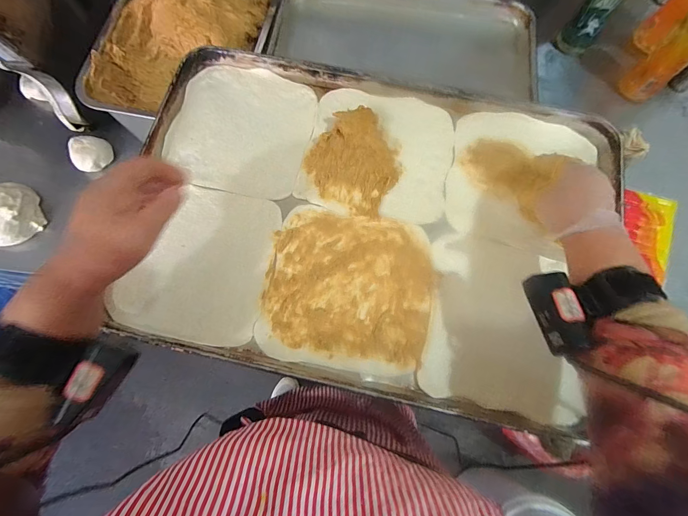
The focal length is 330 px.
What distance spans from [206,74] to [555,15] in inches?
34.81

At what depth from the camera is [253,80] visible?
48.6 cm

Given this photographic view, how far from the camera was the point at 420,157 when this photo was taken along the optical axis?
0.46m

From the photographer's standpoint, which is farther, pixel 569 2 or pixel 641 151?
pixel 569 2

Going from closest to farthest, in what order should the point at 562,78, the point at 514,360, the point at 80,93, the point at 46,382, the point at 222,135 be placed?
the point at 46,382 → the point at 514,360 → the point at 222,135 → the point at 80,93 → the point at 562,78

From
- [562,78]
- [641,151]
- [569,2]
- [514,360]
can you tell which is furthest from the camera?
[569,2]

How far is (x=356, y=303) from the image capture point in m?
0.40

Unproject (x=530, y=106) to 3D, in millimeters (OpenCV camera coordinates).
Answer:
(254, -206, 456)

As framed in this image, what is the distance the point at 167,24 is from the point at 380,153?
17.14 inches

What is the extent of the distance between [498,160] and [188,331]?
0.45 meters

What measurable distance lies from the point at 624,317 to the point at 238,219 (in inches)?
15.89

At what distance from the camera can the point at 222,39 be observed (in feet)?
1.72

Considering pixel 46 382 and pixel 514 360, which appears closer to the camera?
pixel 46 382

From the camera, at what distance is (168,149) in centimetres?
45.3

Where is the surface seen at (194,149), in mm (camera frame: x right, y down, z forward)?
(-201, -147, 451)

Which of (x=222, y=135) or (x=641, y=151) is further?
(x=641, y=151)

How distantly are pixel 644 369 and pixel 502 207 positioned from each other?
23.8cm

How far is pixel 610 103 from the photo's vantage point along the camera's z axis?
696 mm

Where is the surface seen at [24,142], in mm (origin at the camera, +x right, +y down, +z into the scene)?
(-692, -251, 726)

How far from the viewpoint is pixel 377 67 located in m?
0.56

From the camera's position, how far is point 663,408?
22.8cm

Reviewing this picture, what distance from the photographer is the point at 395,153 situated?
454 millimetres

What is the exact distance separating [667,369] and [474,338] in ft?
0.57
